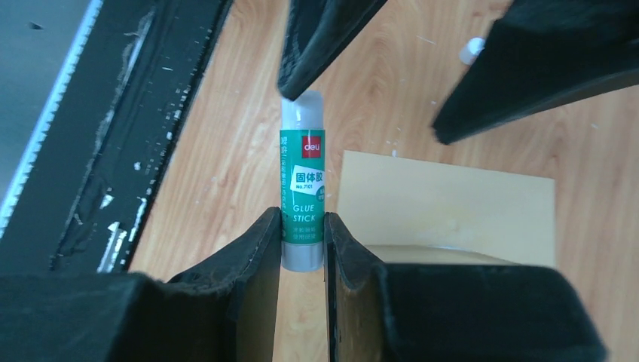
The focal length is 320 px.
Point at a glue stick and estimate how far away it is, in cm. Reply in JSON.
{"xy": [302, 111], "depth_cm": 13.0}
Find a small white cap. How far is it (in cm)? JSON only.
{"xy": [302, 256], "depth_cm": 13.5}
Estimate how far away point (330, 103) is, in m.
0.34
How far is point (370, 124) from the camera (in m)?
0.33
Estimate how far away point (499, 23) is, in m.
0.14
